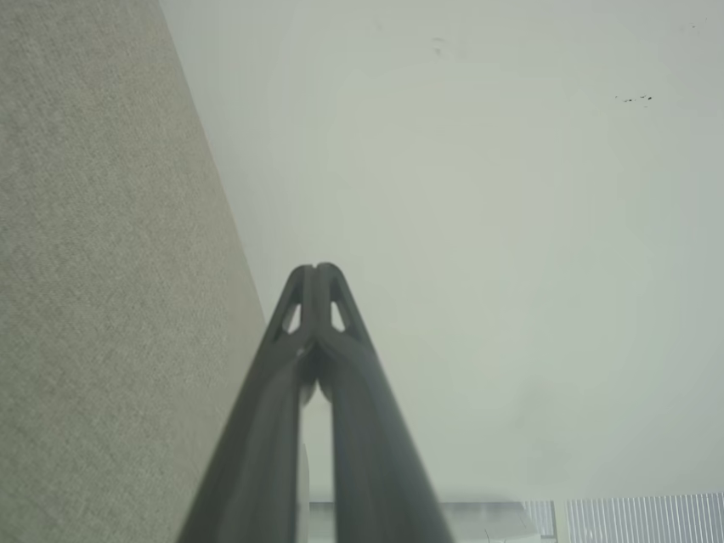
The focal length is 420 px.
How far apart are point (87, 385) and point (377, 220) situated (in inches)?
20.01

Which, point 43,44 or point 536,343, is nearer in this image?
point 43,44

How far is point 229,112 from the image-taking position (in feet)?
1.776

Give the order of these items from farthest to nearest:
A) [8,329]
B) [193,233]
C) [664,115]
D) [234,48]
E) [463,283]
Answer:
[463,283], [664,115], [234,48], [193,233], [8,329]

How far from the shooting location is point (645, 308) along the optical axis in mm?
794

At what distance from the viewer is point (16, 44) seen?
0.516ft

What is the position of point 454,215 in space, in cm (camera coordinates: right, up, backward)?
(14.1, 8.8, -65.7)

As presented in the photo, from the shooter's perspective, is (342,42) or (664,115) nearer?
(342,42)

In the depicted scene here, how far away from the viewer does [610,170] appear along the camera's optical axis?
61.8 cm

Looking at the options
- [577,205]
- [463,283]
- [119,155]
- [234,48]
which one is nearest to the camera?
[119,155]

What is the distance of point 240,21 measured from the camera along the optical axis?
473mm

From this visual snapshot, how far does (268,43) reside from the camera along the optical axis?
0.490m

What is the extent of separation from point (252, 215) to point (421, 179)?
0.264 m

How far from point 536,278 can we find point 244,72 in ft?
1.872

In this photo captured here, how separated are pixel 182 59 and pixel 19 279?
17.51 inches

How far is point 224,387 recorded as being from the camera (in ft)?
1.133

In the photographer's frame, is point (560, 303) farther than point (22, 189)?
Yes

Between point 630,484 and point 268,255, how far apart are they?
3.570 feet

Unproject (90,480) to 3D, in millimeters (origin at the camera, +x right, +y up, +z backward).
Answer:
(-126, -97, -188)

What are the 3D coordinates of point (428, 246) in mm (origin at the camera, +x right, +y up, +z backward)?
(107, 43, -691)

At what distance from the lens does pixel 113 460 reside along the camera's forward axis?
0.670 feet

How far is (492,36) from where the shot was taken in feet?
1.634

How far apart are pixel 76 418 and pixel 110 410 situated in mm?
22
